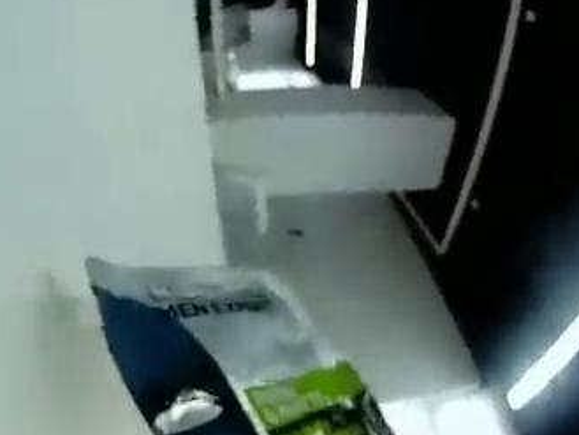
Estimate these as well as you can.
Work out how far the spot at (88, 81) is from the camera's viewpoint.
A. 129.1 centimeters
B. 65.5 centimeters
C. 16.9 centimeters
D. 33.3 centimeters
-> C. 16.9 centimeters
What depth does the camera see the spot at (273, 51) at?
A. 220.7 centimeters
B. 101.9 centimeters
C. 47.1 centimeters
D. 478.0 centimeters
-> D. 478.0 centimeters
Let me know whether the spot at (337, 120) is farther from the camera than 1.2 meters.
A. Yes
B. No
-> A. Yes
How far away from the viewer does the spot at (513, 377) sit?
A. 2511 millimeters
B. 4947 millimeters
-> A. 2511 millimeters
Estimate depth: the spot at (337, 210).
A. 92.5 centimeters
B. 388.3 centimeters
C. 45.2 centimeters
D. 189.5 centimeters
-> B. 388.3 centimeters
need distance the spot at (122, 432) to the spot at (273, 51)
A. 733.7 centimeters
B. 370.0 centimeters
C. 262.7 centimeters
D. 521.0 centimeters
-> D. 521.0 centimeters
